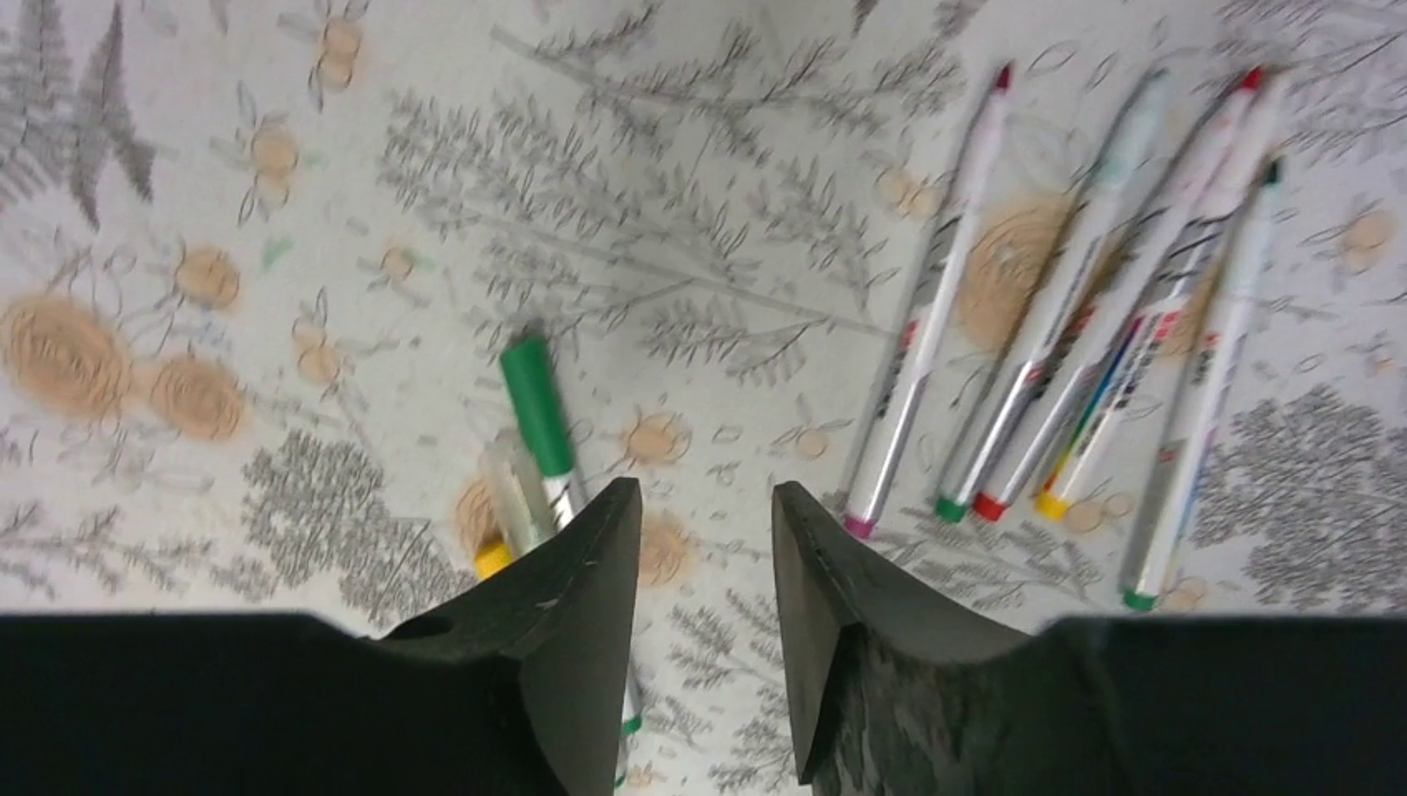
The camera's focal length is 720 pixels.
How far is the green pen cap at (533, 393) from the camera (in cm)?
21.3
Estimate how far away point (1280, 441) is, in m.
0.213
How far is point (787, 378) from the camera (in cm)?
21.2
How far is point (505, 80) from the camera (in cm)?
18.7
